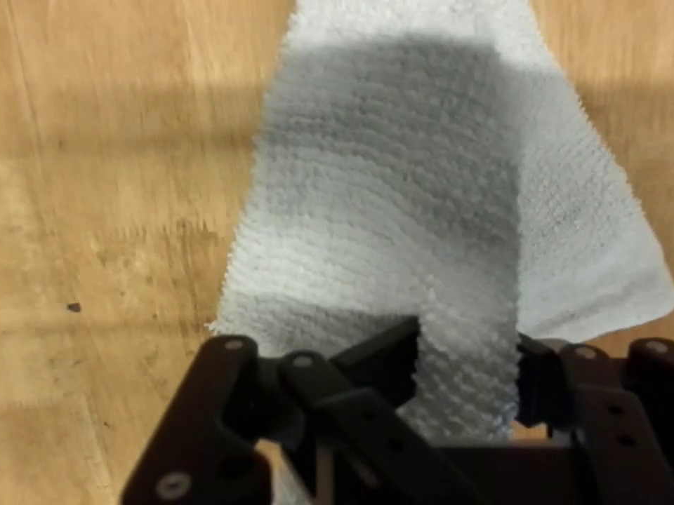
Camera distance of the spot at pixel column 16, row 442 in meters?
Maybe 0.276 m.

Which of the spot at pixel column 152, row 466 or the spot at pixel column 533, row 357 is the shorter distance from the camera?
The spot at pixel column 152, row 466 is in front.

What's the depth to the spot at pixel column 31, row 407 in meters?
Around 0.271 m.

How far into the scene is the spot at pixel column 117, row 88, counting from the camera in meters?
The spot at pixel column 117, row 88 sits about 0.232 m away.

Camera distance of the spot at pixel column 67, row 57 in meters?
Estimated at 0.229 m.

camera to the spot at pixel column 267, row 82 distance pls
(in meters)
It's 0.230 m away.

